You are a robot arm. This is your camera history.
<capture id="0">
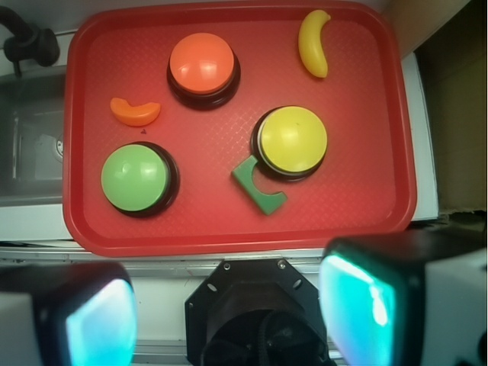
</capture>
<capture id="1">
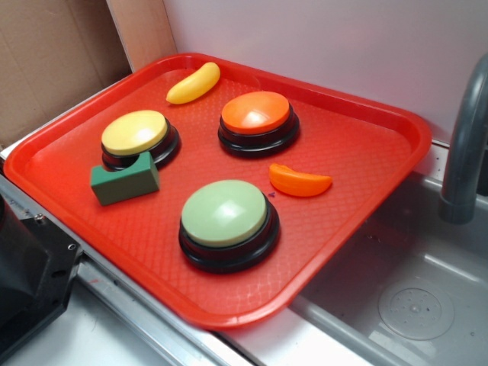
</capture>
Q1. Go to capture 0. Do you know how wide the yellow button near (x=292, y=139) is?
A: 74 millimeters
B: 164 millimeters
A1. A

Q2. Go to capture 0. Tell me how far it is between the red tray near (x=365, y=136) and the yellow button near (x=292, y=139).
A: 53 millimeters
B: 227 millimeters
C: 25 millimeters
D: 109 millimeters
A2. D

